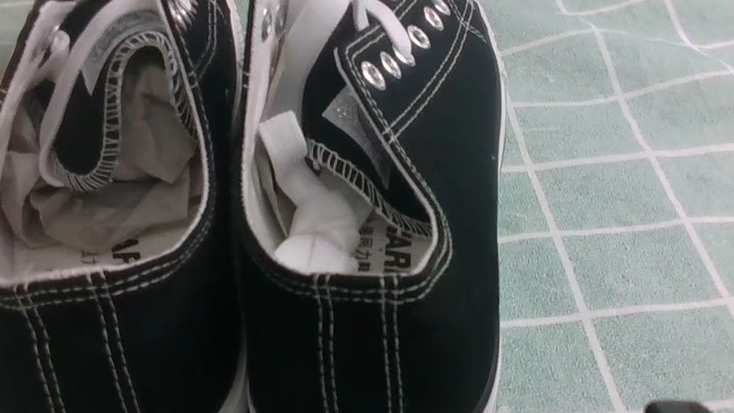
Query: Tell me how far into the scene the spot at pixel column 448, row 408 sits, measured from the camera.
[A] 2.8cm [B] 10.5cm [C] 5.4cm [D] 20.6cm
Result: [D] 20.6cm
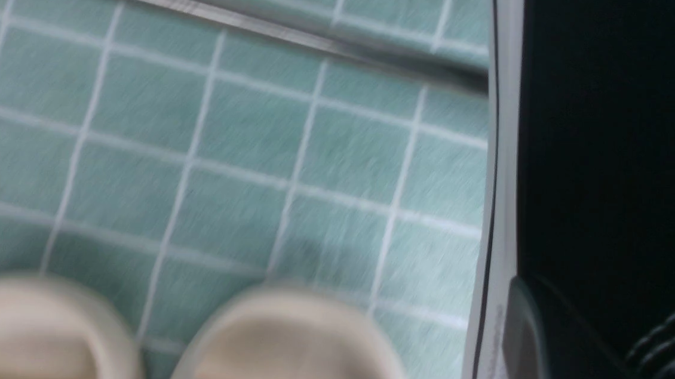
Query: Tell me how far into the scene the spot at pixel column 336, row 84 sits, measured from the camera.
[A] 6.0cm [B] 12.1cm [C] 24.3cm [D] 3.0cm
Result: [C] 24.3cm
